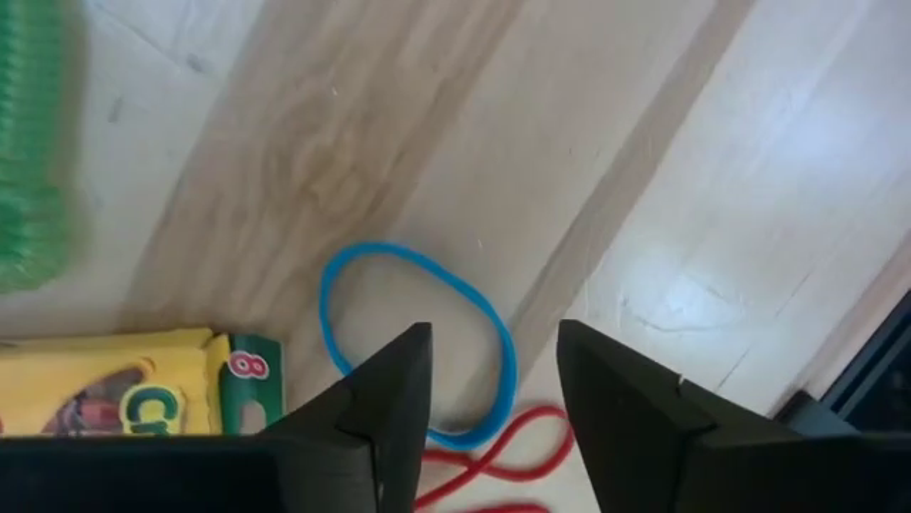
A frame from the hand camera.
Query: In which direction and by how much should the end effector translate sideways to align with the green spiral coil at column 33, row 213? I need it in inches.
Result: 3.8in left
